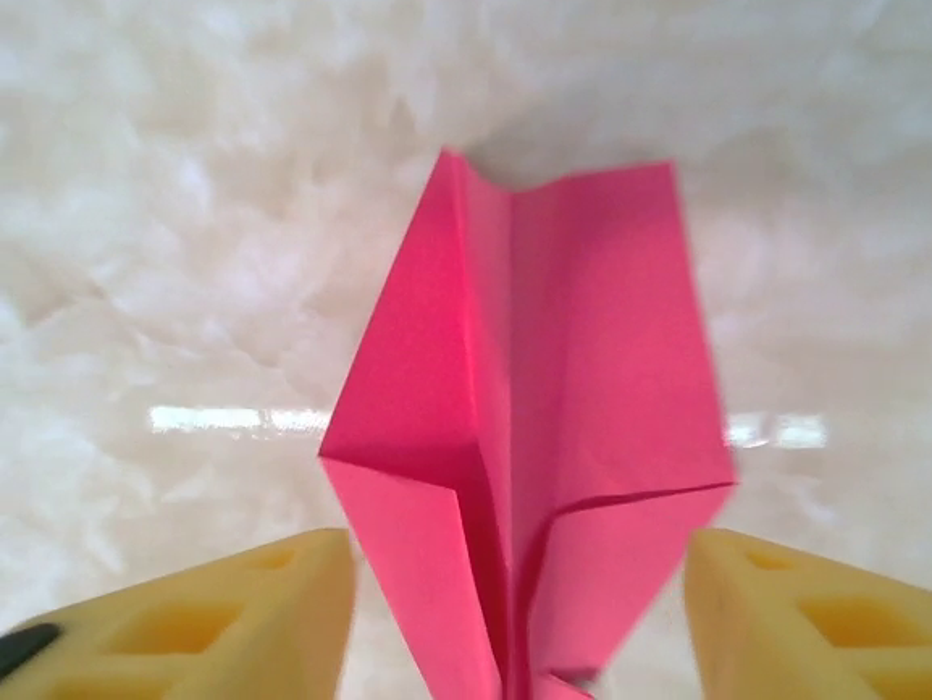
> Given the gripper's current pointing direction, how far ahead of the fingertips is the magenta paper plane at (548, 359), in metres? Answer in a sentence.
The approach-axis offset between the TCP and the magenta paper plane at (548, 359) is 0.104 metres.
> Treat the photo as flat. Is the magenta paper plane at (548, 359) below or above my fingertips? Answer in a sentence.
In the photo, the magenta paper plane at (548, 359) is above the fingertips.
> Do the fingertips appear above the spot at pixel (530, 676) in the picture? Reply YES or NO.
YES.
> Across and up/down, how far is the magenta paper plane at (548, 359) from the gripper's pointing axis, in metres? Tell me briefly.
It's 0.009 metres right and 0.025 metres down.
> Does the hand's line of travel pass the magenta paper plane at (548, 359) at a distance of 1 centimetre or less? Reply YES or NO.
NO
